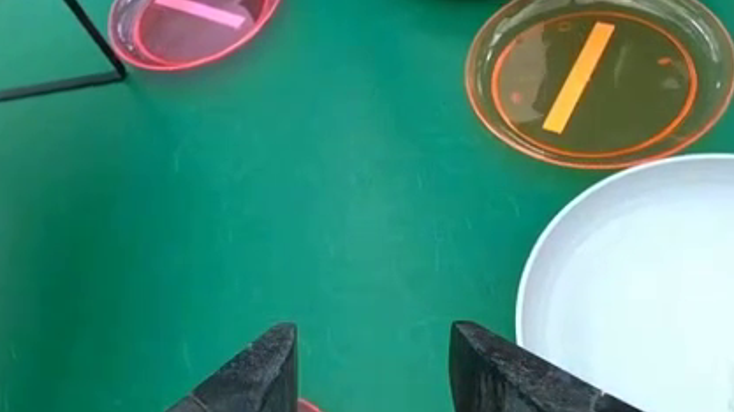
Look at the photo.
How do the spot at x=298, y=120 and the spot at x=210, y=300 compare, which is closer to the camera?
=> The spot at x=210, y=300, by the look of it.
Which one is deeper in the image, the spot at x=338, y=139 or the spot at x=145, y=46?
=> Probably the spot at x=145, y=46.
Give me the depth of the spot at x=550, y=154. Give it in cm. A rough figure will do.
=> The depth is 37 cm.
